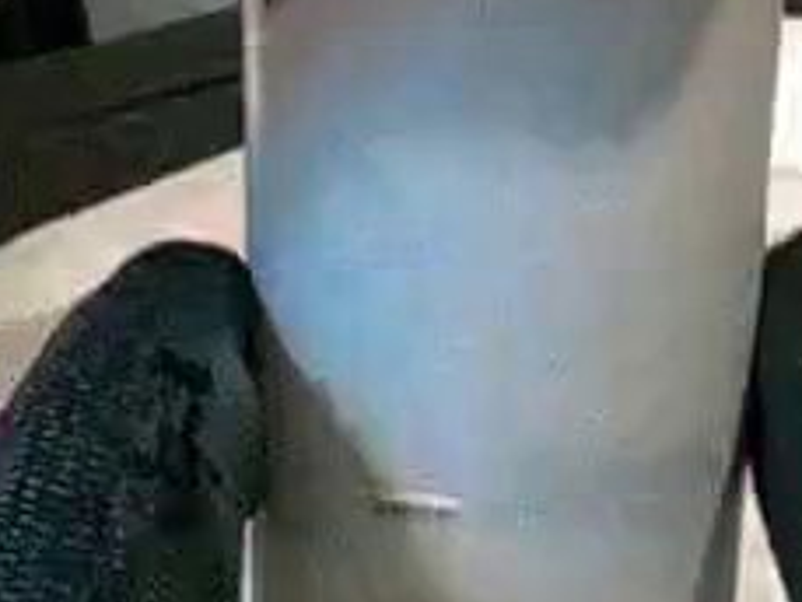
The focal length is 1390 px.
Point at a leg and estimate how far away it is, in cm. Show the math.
Location: (499, 369)
Endpoints: (268, 371), (744, 388)
Span in the image = √((744 - 268)² + (388 - 371)²) = 476 px
Physical span ≈ 3.4 cm
Depth = focal length · physical span / span in the image = 1390 · 3.4 / 476 = 9.9 cm
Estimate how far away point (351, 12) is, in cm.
9.1
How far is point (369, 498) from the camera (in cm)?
9.5
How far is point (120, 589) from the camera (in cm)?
7.1
